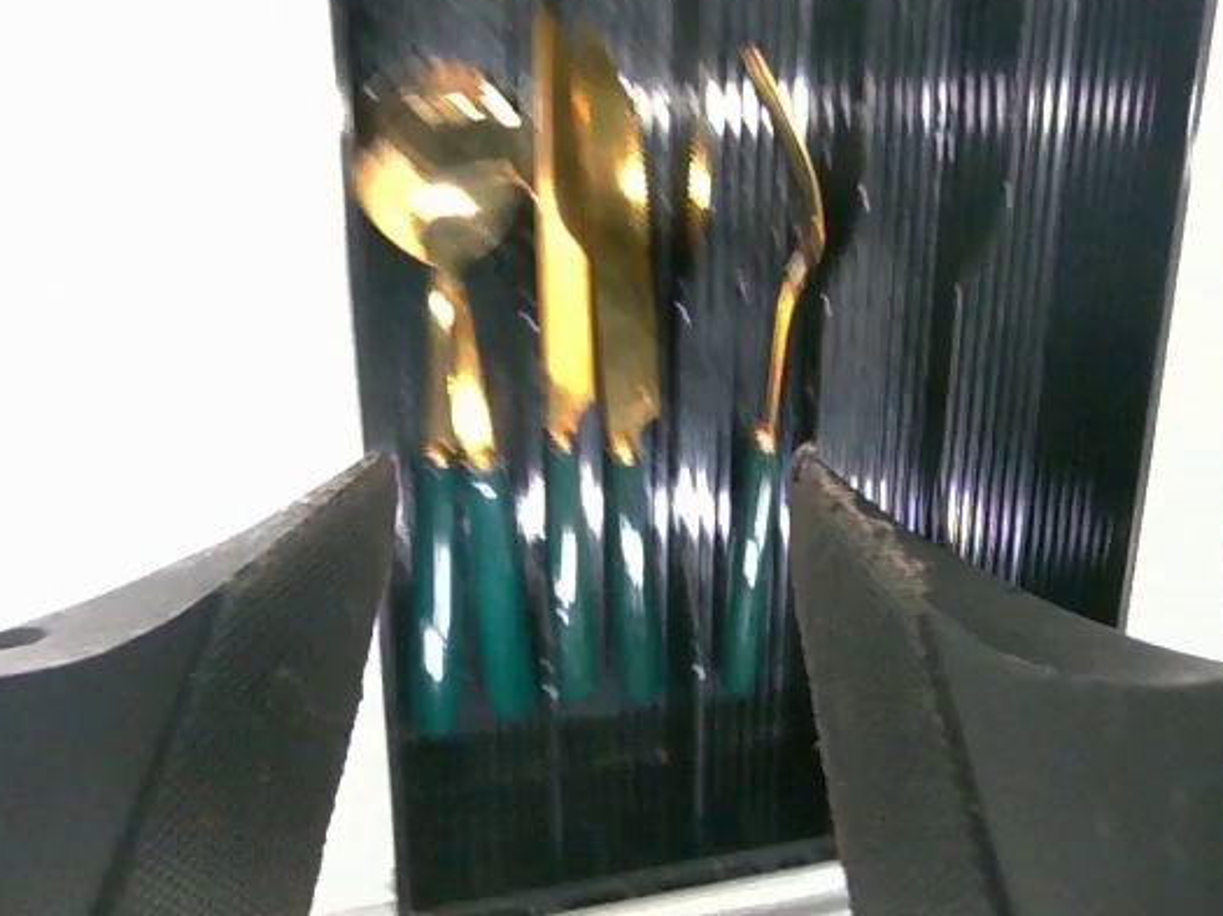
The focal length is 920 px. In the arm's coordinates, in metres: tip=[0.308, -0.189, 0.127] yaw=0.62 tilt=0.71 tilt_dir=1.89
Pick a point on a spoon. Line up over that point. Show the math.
Spoon: pixel (441, 187)
Where the gripper would land: (508, 346)
Gap right in the image ~ -0.017 m
Gap up in the image ~ 0.043 m
Image right, in the arm's axes = (cos(yaw), sin(yaw)) = (cos(0.62), sin(0.62)) = (0.814, 0.581)
Image up, in the arm's axes = (-sin(yaw), cos(yaw)) = (-0.581, 0.814)
Move = gap right * image right + gap up * image up = -0.017 * (0.814, 0.581) + 0.043 * (-0.581, 0.814) = (-0.039, 0.025) m
Target = tip + move = (0.308, -0.189) + (-0.039, 0.025) = (0.269, -0.164) m
Length of the move = sqrt((-0.039)**2 + 0.025**2) = 0.046 m
Lined up already (within 0.02 m)? 0.046 >= 0.02, so no
